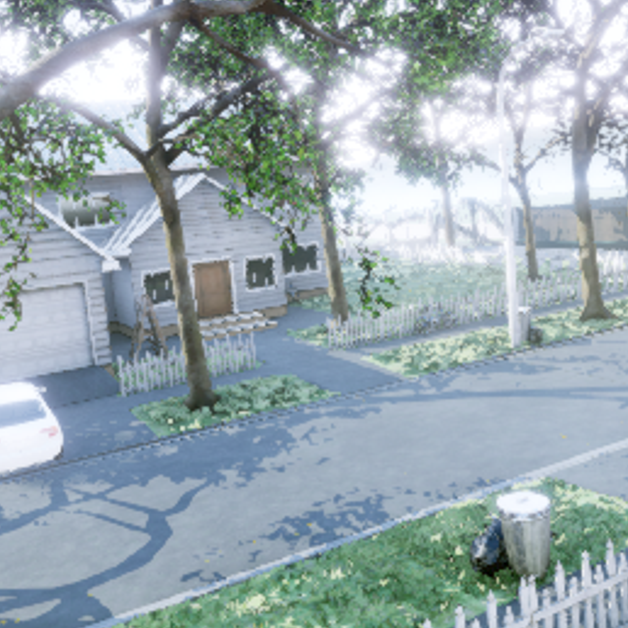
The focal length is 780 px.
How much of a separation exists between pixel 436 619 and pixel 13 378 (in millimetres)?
15992

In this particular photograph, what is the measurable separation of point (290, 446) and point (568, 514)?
630 cm

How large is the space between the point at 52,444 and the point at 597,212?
41.4 metres

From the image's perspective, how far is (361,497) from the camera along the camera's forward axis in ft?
43.9

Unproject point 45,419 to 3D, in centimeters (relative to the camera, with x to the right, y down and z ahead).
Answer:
(-554, 214, 1635)

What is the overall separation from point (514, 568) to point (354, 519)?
316 centimetres

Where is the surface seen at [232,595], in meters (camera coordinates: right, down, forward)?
(-1.07, 3.69, 10.56)

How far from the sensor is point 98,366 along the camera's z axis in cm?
2262

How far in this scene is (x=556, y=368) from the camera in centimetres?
2028

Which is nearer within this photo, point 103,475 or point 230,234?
point 103,475

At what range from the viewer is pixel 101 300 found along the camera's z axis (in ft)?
74.4

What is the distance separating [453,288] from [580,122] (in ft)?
36.9

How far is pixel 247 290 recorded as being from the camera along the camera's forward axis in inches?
1191

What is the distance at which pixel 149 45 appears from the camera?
1747cm

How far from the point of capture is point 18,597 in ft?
36.7

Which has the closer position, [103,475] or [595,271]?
[103,475]

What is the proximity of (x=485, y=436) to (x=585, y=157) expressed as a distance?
12552 millimetres

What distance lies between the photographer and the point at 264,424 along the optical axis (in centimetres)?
1804

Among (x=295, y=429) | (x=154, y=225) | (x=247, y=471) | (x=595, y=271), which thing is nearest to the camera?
(x=247, y=471)

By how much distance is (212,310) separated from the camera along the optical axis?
97.6 ft

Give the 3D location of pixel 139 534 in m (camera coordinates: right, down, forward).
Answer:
(-2.79, 3.52, 12.83)

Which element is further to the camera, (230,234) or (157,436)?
(230,234)

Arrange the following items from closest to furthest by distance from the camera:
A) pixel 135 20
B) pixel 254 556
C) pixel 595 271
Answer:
pixel 135 20
pixel 254 556
pixel 595 271
